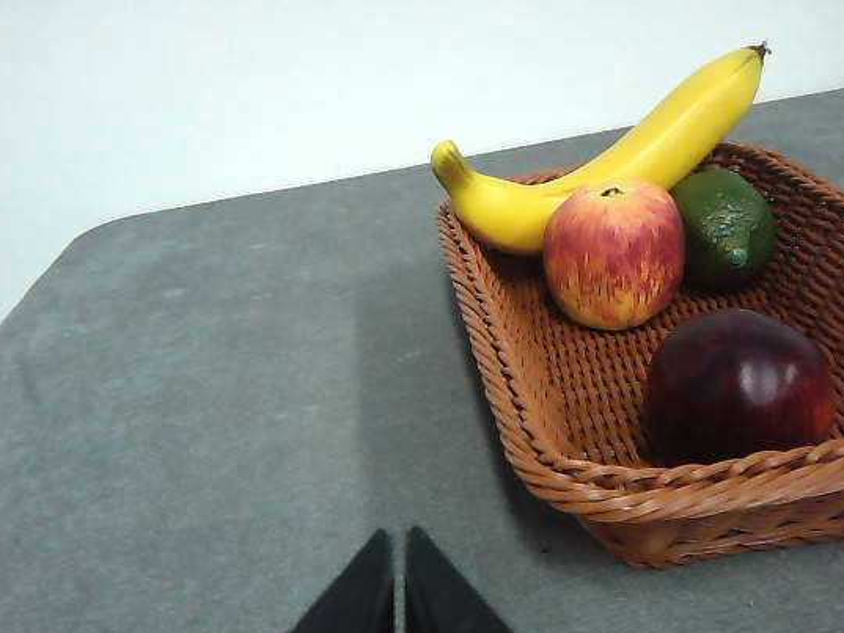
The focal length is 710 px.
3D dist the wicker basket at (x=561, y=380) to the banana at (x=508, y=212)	4 inches
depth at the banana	15 inches
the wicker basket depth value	14 inches
